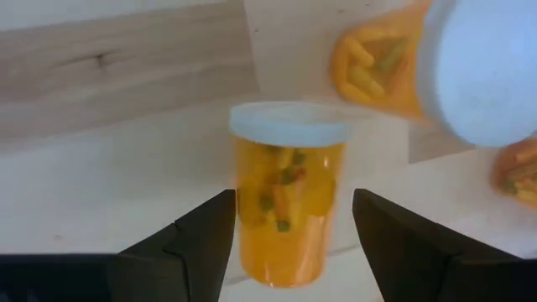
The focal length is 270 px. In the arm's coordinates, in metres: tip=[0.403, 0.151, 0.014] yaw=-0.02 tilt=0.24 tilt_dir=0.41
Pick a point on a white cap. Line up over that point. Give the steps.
White cap: at (478, 49)
Spot straight below the gripper: (296, 198)
Error right in the image: about 0.029 m
Error up in the image: about 0.053 m
Image right, in the arm's axes = (cos(yaw), sin(yaw)) = (cos(-0.02), sin(-0.02)) = (1.000, -0.020)
Image up, in the arm's axes = (-sin(yaw), cos(yaw)) = (0.020, 1.000)
Move = error right * image right + error up * image up = 0.029 * (1.000, -0.020) + 0.053 * (0.020, 1.000) = (0.030, 0.052) m
Goal = tip + move = (0.403, 0.151) + (0.030, 0.052) = (0.433, 0.203) m
Distance to move = sqrt(0.030^2 + 0.052^2) = 0.060 m
Lined up to begin with (within 0.02 m)? 0.060 >= 0.02, so no
